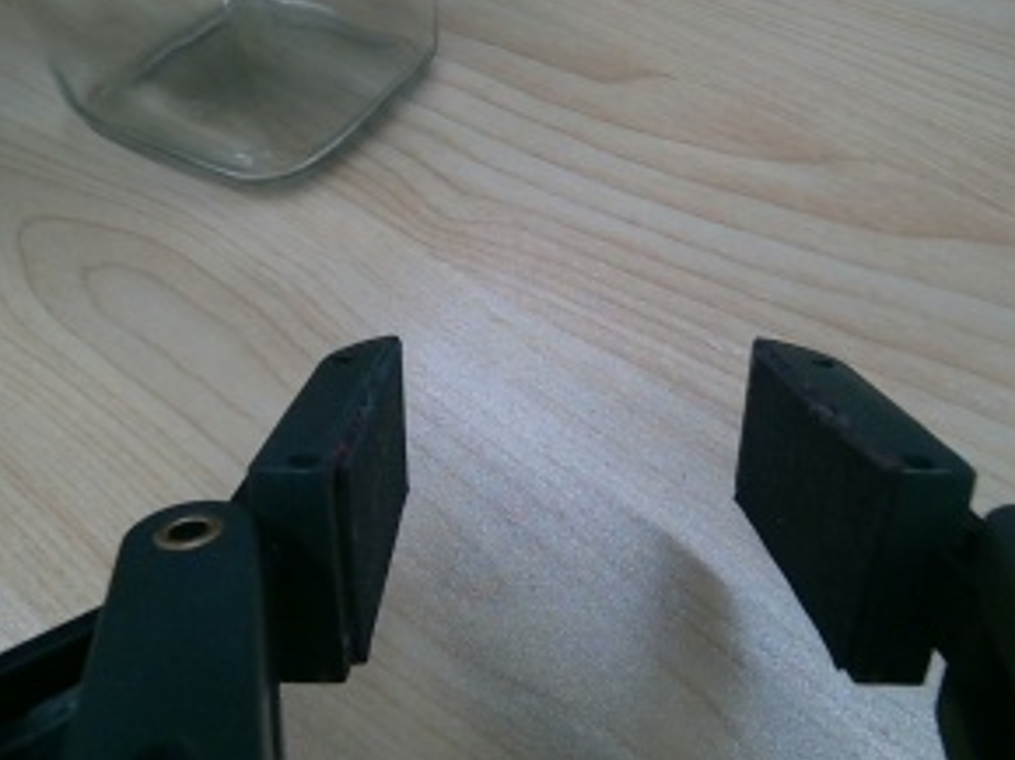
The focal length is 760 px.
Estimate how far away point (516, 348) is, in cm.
13.9
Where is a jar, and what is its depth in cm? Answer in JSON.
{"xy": [232, 54], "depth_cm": 19.3}
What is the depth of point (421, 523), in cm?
11.8
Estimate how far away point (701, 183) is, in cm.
16.8
